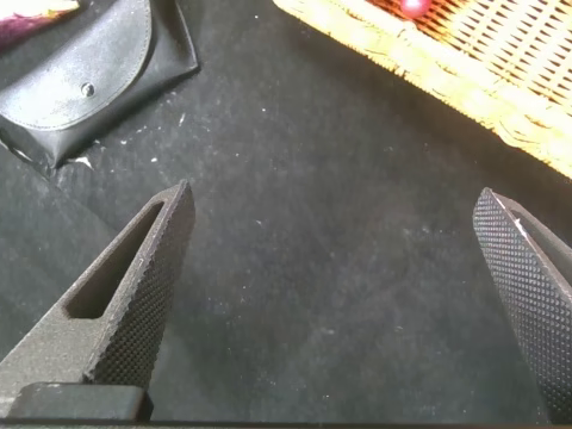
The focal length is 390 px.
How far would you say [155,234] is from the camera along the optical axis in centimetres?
10.3

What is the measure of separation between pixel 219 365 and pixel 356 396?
0.352 feet

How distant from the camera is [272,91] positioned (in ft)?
0.968

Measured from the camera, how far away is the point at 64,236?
0.350 meters

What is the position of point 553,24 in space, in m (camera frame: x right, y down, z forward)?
(0.168, -0.120, 0.234)

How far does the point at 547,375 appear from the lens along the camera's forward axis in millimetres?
81

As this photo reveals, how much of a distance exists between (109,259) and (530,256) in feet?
0.333

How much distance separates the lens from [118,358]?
0.254ft

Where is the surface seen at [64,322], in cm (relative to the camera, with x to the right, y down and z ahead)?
(-4.4, 2.2, 7.9)

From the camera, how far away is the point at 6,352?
36.7 centimetres

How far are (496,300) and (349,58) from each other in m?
0.193

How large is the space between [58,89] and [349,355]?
303 millimetres

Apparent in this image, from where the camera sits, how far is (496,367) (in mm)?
241

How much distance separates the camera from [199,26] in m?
0.316

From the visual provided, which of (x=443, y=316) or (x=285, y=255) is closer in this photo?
(x=443, y=316)

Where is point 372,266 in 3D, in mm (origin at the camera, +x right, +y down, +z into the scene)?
(60, 36, 267)

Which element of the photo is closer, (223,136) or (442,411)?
(442,411)

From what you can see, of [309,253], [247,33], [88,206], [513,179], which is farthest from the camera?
[88,206]

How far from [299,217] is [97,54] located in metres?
0.201

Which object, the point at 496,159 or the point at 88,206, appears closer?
the point at 496,159

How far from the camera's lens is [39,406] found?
6.3 centimetres

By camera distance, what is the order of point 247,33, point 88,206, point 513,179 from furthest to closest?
point 88,206, point 247,33, point 513,179

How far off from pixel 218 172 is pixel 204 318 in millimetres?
116
